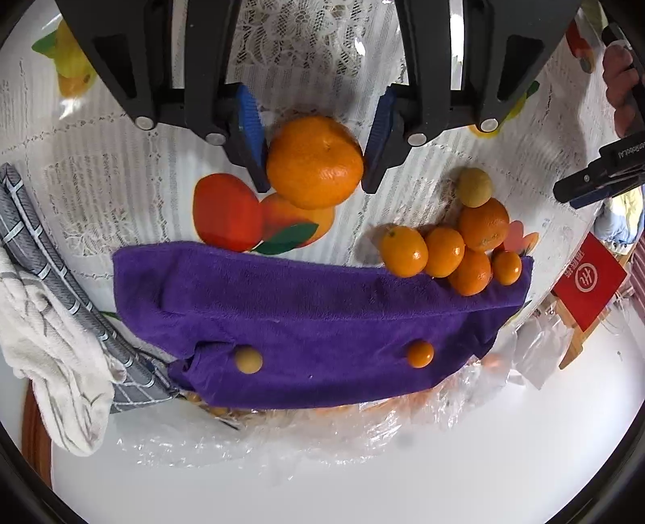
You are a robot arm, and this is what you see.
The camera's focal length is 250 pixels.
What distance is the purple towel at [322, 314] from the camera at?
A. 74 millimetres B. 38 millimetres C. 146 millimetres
C. 146 millimetres
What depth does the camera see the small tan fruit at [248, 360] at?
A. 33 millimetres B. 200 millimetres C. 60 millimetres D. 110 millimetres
B. 200 millimetres
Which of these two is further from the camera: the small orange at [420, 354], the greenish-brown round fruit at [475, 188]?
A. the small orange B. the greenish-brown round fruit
A. the small orange
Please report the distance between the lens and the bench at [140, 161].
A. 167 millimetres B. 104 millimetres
B. 104 millimetres
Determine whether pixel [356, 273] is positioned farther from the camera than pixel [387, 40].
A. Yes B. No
A. Yes
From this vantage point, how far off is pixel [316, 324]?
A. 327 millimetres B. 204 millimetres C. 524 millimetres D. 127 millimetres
B. 204 millimetres
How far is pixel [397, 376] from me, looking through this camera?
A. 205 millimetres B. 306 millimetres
B. 306 millimetres
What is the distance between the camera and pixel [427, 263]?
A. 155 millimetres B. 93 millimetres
A. 155 millimetres
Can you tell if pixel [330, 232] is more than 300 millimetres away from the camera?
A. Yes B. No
B. No
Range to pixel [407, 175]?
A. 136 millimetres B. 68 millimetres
A. 136 millimetres
